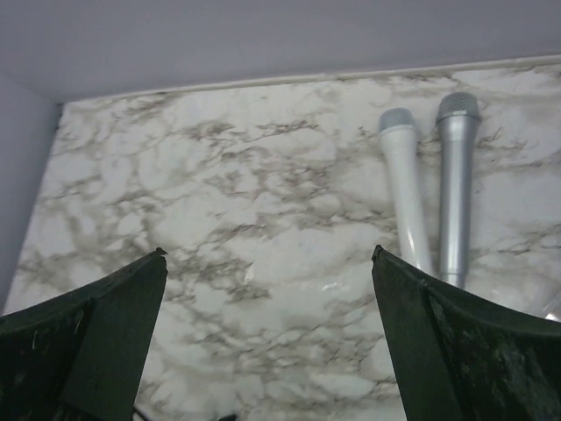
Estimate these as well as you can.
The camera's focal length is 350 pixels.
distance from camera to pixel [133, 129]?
roughly 645 mm
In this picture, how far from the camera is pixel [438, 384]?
roughly 87 mm
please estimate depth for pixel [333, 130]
roughly 496 mm
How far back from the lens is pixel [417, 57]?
roughly 466 mm
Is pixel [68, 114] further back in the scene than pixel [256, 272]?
yes
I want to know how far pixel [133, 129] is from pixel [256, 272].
roughly 378 mm
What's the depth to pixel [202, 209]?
roughly 545 mm
